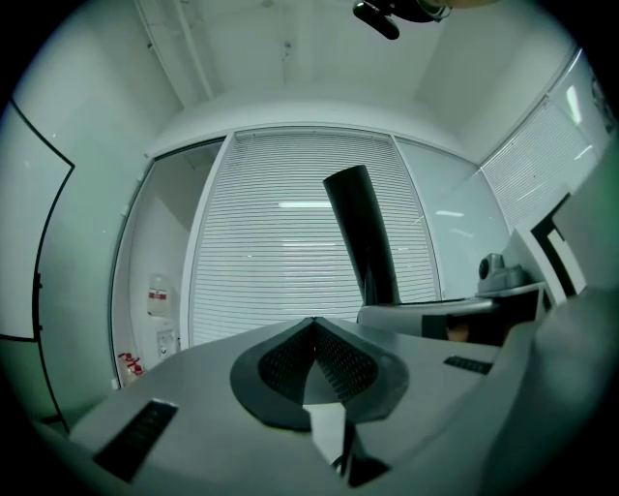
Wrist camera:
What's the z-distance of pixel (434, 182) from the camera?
~83.2 cm

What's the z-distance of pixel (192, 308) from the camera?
~54.4 cm

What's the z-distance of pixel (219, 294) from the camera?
~58.1 cm

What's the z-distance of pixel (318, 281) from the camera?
~62.6 cm

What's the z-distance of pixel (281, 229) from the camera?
~68.7 cm

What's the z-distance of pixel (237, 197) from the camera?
~72.8 cm

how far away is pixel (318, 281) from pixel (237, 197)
~61.7 cm

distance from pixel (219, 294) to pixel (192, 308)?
~15.7 cm

